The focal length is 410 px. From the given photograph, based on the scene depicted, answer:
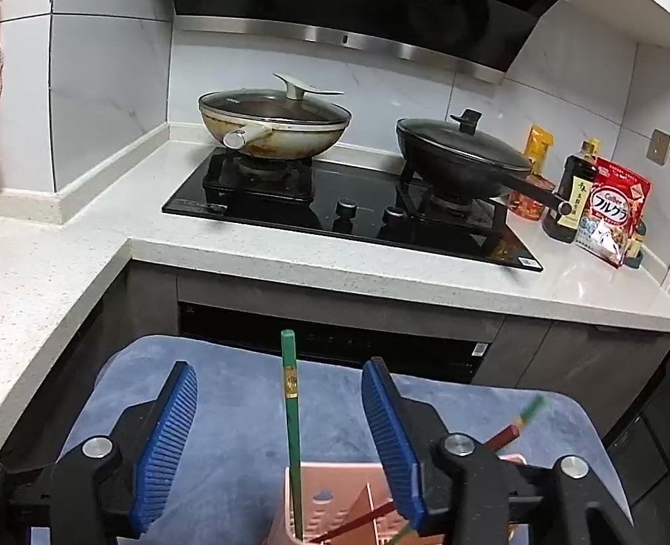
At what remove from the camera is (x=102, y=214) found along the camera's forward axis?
2.055 ft

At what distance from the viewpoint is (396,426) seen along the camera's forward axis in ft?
0.293

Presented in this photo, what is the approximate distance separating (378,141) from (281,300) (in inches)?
25.65

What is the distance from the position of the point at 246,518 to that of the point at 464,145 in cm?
73.0

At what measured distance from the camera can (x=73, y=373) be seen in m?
0.434

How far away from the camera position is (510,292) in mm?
677

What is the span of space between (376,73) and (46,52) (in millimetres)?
825

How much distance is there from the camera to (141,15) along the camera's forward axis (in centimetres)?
69.8

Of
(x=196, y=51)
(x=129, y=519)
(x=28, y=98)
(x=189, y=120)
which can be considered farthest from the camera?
(x=189, y=120)

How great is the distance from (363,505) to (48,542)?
0.281 m

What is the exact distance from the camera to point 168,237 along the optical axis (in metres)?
0.610

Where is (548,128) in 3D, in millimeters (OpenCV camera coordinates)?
(689, -438, 1100)

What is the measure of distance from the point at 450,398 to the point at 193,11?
101.4 cm

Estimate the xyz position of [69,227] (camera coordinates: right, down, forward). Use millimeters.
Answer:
(-439, -74, 571)

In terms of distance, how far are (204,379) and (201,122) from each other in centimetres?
85.5

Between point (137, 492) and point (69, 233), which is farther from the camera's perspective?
point (69, 233)

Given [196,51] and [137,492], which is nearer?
[137,492]

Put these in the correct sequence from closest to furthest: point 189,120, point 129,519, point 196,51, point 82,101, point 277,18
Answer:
point 129,519 → point 82,101 → point 277,18 → point 196,51 → point 189,120

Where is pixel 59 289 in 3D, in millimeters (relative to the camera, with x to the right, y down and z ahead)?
(-356, 25, 441)

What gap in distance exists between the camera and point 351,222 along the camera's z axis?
772mm

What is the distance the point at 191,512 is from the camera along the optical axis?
12.37 inches

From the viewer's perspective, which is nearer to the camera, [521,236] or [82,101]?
[82,101]

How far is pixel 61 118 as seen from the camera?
515mm
